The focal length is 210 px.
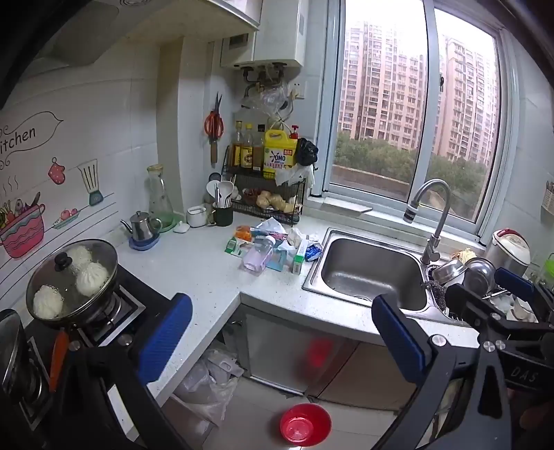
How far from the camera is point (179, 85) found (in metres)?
0.585

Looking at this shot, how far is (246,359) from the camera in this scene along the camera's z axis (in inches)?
32.21

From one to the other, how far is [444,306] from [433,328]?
12.4cm

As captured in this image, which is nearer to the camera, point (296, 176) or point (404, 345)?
point (404, 345)

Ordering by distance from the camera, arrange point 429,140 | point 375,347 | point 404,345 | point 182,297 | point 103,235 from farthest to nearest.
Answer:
1. point 429,140
2. point 103,235
3. point 375,347
4. point 182,297
5. point 404,345

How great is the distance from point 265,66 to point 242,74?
0.145 meters

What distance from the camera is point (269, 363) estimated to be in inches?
30.30

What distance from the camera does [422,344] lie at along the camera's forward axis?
61 mm

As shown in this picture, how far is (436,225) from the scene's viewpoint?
0.856m

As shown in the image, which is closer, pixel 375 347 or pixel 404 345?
pixel 404 345

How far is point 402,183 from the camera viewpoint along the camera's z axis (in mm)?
900

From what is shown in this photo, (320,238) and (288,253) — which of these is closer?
(288,253)

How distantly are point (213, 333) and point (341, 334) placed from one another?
33.0 cm

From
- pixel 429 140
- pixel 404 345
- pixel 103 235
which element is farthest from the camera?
pixel 429 140

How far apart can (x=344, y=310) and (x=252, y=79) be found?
3.153 ft

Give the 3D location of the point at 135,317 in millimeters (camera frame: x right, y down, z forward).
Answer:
(-370, 221, 412)

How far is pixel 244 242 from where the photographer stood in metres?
0.729

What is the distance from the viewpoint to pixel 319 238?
2.702ft

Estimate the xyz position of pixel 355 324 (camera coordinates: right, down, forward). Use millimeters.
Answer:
(195, 240, 483)

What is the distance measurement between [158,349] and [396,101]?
1.097 metres

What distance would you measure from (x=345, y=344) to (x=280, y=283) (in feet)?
0.893

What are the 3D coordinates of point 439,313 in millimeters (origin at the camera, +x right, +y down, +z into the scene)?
(506, 262, 489)

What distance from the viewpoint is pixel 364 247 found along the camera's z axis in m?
0.865
